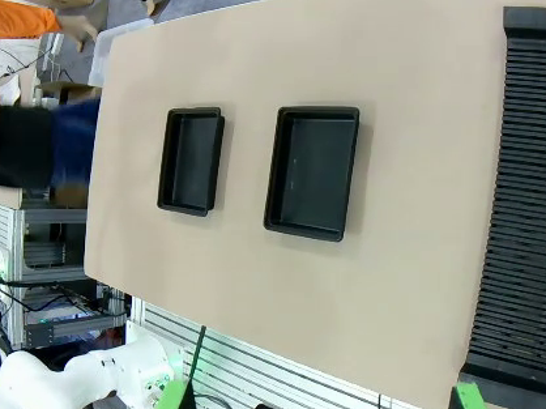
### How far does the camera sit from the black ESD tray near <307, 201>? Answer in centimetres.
70.3

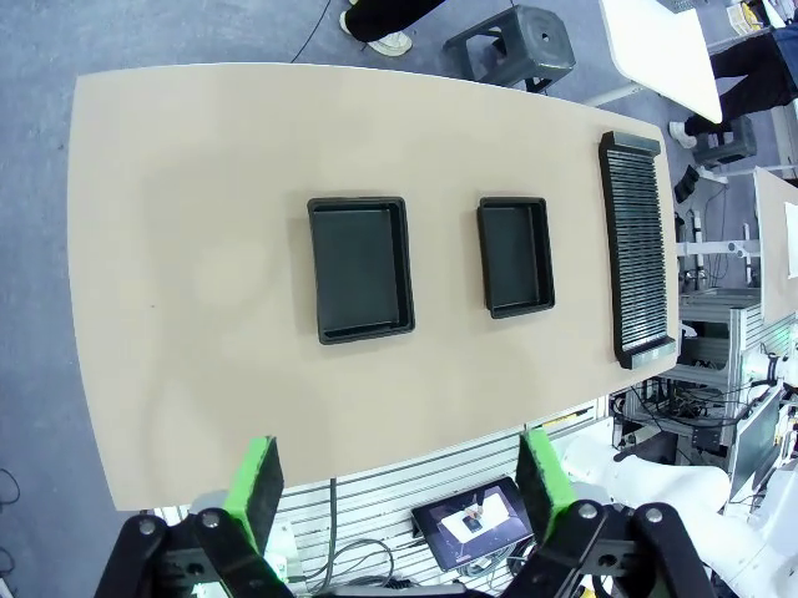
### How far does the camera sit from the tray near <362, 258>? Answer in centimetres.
62.2

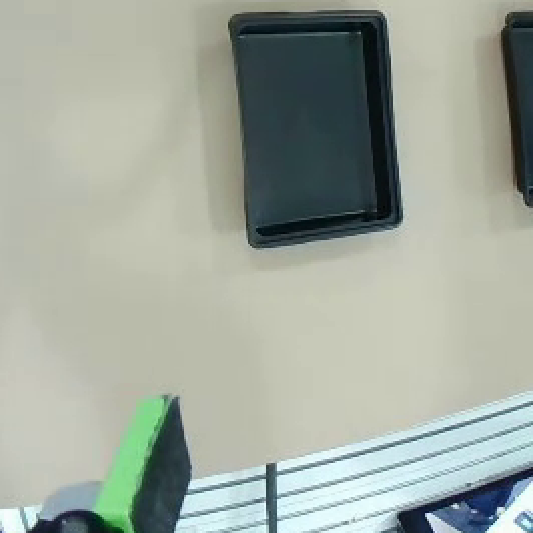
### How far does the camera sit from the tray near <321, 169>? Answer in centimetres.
62.7

